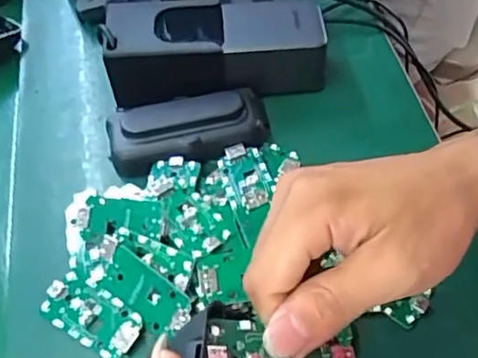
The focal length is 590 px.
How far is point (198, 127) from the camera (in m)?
0.396
